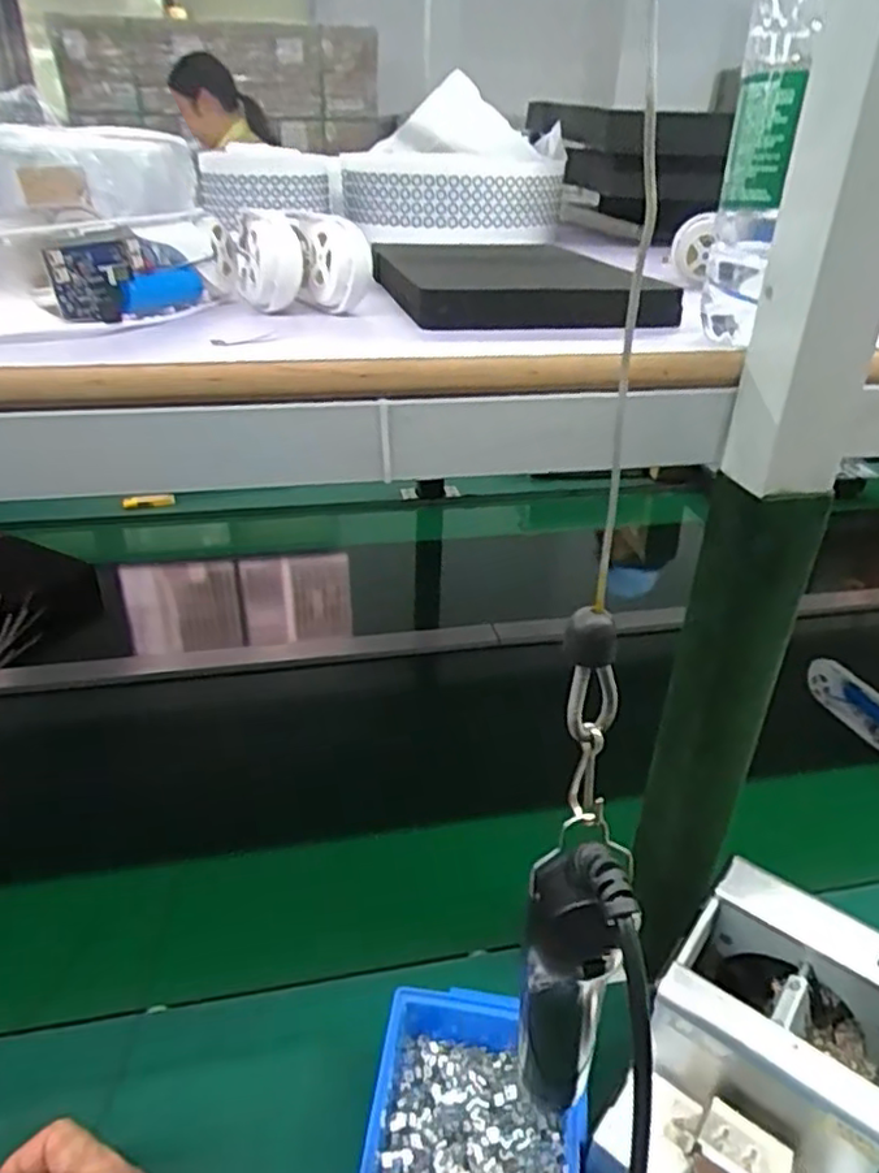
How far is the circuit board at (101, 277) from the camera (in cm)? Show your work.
Edge pixels: (45, 267), (147, 267)
Actual span ≈ 5.1 cm
Apparent span = 147 − 45 = 102 px
Focal length ≈ 760 px
Distance = focal length × actual span ÷ apparent span = 760 × 5.1 ÷ 102 = 38.0 cm
